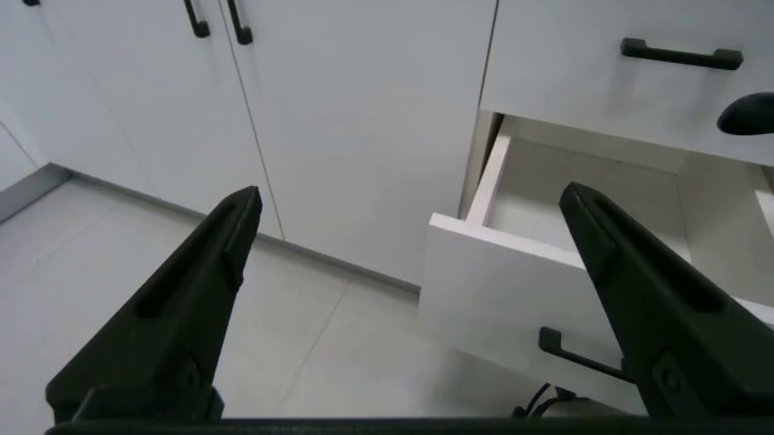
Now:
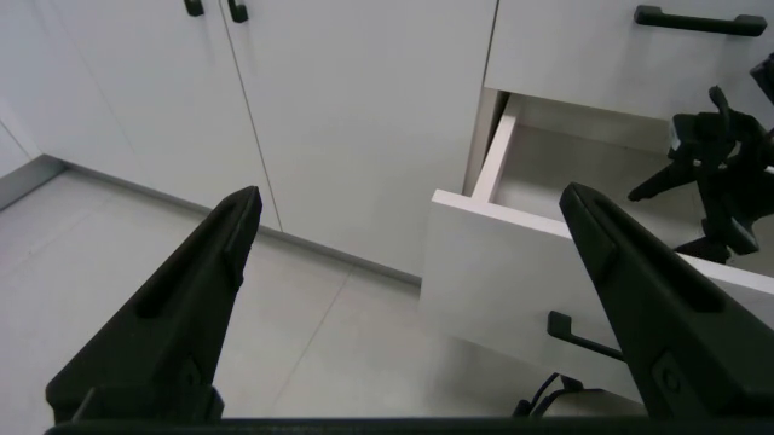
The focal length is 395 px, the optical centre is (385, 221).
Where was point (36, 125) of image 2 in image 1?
[43, 134]
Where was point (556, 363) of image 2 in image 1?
[547, 375]
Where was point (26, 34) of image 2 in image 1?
[35, 49]
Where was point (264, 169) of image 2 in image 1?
[266, 177]
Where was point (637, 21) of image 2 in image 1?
[624, 53]
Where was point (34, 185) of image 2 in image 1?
[40, 192]
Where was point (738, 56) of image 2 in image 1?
[719, 87]
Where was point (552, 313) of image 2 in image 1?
[543, 329]
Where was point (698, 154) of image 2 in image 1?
moved
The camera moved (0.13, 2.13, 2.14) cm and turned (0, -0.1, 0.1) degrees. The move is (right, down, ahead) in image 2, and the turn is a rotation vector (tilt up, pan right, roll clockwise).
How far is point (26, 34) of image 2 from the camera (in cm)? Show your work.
In image 1: (35, 49)
Lens distortion: small
Without the rotation = (35, 49) rotated by (0, 0.1, -0.1) degrees = (36, 50)
Shift in y = 50 - 34 = 16 px
Pixels from centre = 50 - 221 = -171 px
Depth = (focal length * move down - pixels from centre * move ahead) / shift = (395 * 2.13 - (-171) * 2.14) / 16 = (841.35 - (-365.94)) / 16 = 1207.29 / 16 = 75.5 cm
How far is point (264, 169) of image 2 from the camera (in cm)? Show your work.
In image 1: (266, 177)
Lens distortion: small
Without the rotation = (266, 177) rotated by (0, 0.1, -0.1) degrees = (267, 177)
Shift in y = 177 - 169 = 8 px, too small to triangulate
Estimated depth: about 74.2 cm
